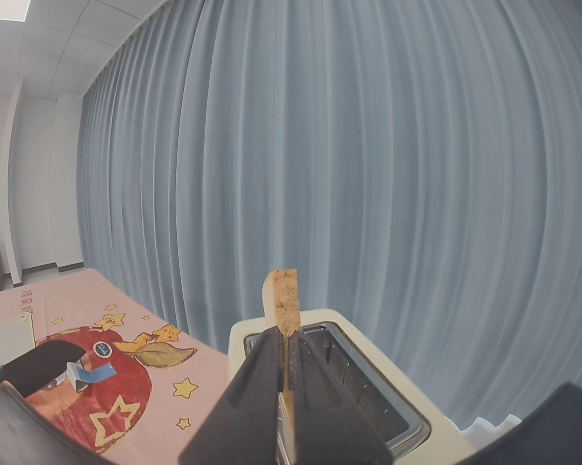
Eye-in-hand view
**Question:** Measure how far the surface at x=303, y=175 and the surface at x=253, y=238 are from each other. Measure in metres.
**Answer:** 0.335

**Question:** What's the depth to the surface at x=223, y=322 (metres)?
**Answer:** 1.033

**Question:** Do you think the surface at x=371, y=288 or the surface at x=253, y=238 is closer to the camera?
**Answer:** surface at x=371, y=288

**Question:** In terms of distance from the camera, by what margin does the surface at x=237, y=222 exceed the surface at x=377, y=292 (metres)?
**Answer:** 0.201

**Question:** Estimate the distance between the camera and the surface at x=284, y=147. Measure in metres.
**Answer:** 0.709

**Question:** distance from camera to the surface at x=303, y=175 (metres)?
**Answer:** 0.709

